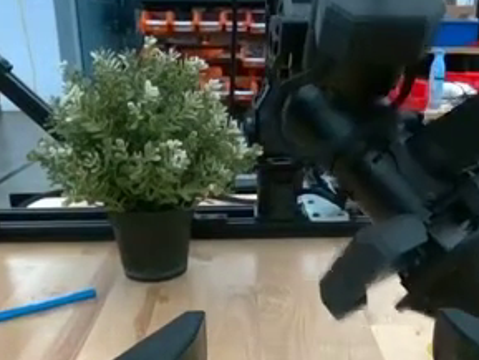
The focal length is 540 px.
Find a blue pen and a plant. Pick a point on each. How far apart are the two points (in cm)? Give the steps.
Blue pen: pixel (78, 296), depth ≈ 50.0 cm
Plant: pixel (153, 153), depth ≈ 44.6 cm
Gap across the image ≈ 14.9 cm
Depth gap = 50.0 - 44.6 = 5.4 cm
Total distance = sqrt(gap across the image^2 + depth gap^2) = sqrt(14.9^2 + 5.4^2) = 15.8 cm
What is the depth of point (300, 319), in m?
0.463
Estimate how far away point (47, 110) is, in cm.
57.8
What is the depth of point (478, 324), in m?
0.096
